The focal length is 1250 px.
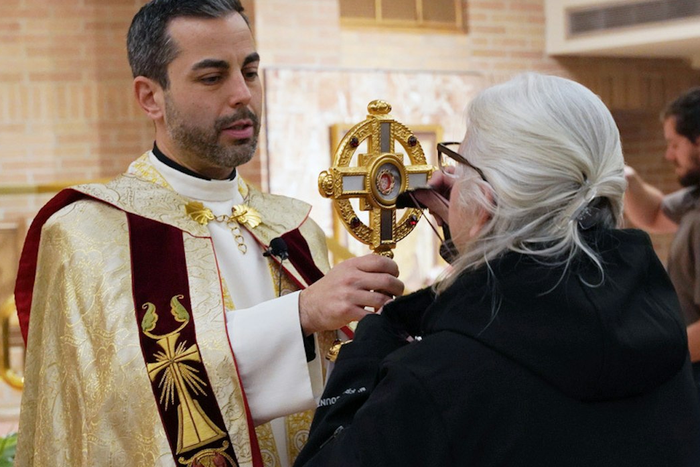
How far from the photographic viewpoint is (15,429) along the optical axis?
601cm

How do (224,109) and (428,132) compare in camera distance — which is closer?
(224,109)

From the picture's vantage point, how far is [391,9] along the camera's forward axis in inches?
297

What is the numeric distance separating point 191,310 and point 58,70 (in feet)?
18.0

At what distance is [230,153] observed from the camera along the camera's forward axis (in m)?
2.29

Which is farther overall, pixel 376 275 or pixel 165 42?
pixel 165 42

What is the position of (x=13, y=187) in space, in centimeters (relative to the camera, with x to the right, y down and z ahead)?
(-159, -22, 591)

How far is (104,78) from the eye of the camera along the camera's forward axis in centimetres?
745

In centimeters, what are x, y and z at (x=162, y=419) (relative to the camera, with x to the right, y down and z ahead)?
(-32, 31, 212)

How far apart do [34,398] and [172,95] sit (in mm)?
603

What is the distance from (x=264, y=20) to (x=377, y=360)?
532 cm

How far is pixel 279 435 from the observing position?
2.36 m

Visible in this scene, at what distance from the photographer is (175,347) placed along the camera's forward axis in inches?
85.0

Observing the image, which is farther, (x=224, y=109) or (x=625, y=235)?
(x=224, y=109)

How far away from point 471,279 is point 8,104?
20.2 ft

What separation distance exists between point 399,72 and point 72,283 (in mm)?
5301

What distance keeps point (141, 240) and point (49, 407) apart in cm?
33

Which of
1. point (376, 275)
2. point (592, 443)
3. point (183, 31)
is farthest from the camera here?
point (183, 31)

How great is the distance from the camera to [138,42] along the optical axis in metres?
2.35

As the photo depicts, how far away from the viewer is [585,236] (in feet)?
5.32

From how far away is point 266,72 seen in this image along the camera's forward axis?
6.76 metres

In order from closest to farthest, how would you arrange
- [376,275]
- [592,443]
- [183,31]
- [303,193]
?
[592,443] < [376,275] < [183,31] < [303,193]

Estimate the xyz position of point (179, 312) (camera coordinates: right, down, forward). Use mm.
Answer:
(-300, 139, 2197)
